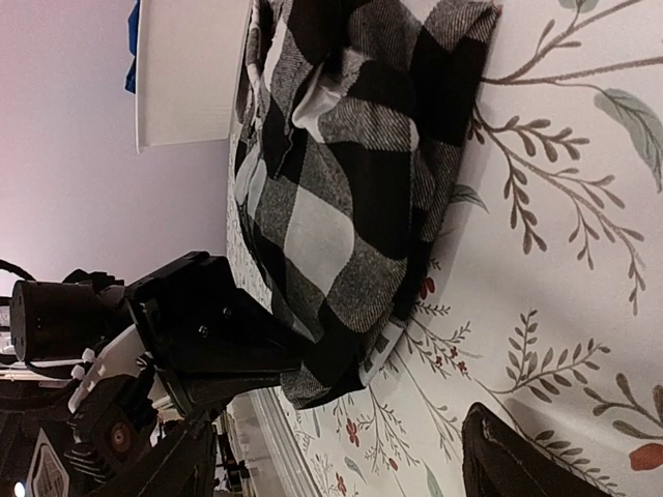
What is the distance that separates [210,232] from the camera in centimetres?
79.5

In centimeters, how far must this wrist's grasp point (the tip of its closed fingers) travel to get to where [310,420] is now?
20.8

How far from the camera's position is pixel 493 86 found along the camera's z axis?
9.6 cm

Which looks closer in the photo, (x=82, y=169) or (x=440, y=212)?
(x=440, y=212)

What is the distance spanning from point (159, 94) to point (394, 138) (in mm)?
462

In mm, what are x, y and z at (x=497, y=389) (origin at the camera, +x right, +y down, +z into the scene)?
(53, 46, 99)

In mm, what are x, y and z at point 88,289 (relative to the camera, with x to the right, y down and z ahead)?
(-176, 31, 211)

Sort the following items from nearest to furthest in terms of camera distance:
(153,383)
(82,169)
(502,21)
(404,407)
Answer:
(502,21) < (404,407) < (153,383) < (82,169)

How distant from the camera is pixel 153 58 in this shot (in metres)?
0.387

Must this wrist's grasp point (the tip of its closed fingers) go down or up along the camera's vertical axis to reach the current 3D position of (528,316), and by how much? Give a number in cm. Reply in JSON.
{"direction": "up", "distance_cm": 3.2}

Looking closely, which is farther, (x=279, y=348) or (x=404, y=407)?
(x=279, y=348)

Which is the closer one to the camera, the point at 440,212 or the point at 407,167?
the point at 407,167

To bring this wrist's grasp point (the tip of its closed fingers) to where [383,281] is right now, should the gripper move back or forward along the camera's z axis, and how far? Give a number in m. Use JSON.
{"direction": "forward", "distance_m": 0.025}

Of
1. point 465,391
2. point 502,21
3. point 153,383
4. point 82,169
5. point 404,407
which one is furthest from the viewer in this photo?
point 82,169

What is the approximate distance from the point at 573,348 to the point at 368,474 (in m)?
0.158

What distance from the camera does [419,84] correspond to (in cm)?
10.8

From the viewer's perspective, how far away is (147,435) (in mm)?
150

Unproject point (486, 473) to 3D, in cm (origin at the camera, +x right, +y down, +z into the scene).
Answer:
(4.0, 5.9, 7.2)

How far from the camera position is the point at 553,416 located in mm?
78

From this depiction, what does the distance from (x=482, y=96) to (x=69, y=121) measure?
81.4cm

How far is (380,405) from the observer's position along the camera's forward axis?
0.169 metres

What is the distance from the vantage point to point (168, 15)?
35.7 centimetres

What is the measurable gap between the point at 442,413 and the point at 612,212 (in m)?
0.097

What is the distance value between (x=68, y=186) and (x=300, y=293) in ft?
2.452

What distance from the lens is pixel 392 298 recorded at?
0.442 feet

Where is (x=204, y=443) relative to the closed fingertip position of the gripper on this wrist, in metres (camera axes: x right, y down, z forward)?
(-0.037, 0.003, -0.009)

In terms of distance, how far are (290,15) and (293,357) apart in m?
0.153
